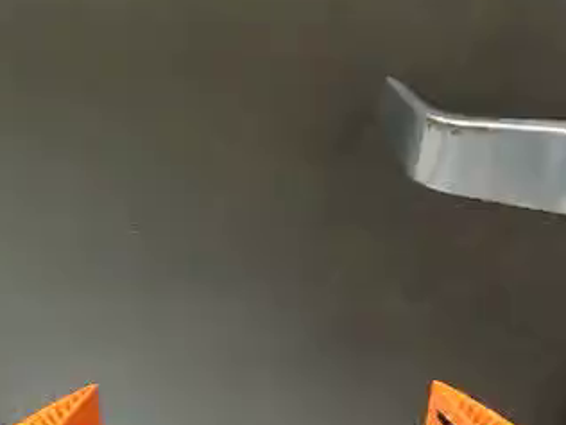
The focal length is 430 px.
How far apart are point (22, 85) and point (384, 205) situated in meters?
0.217

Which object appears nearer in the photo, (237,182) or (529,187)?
(529,187)

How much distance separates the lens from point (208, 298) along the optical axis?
0.305 metres

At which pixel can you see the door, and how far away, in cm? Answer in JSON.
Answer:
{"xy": [137, 226], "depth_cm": 28.9}

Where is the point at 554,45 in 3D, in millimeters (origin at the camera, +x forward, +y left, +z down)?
(176, -100, -60)

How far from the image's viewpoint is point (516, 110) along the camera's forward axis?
0.189 m

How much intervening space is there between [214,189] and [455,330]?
0.551 ft

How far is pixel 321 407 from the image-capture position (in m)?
0.333

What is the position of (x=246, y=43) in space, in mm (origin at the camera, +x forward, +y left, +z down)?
(209, 17, -74)

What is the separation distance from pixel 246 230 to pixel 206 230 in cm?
2.8

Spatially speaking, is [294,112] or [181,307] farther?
[181,307]

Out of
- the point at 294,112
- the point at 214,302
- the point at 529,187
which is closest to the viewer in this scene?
the point at 529,187

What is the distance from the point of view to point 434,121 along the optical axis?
14.1cm

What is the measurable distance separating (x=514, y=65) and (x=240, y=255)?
17.0 centimetres

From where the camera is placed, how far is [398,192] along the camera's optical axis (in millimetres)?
222

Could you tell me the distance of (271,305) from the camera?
11.39 inches

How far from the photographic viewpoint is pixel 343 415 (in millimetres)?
330

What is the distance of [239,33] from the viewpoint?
0.208 meters
